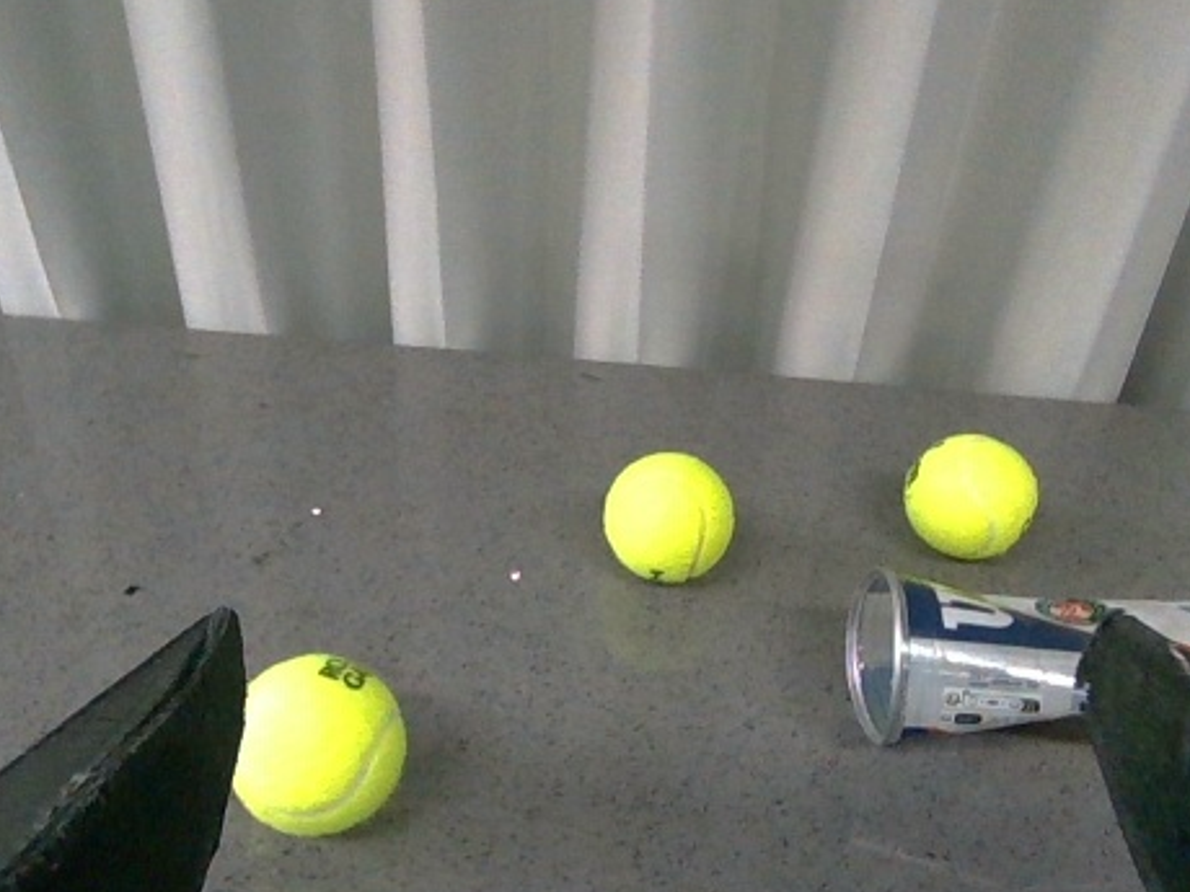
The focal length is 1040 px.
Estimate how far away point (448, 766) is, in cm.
42.9
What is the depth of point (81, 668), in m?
0.463
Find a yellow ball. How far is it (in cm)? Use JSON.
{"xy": [319, 758], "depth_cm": 36.3}
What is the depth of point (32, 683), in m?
0.454
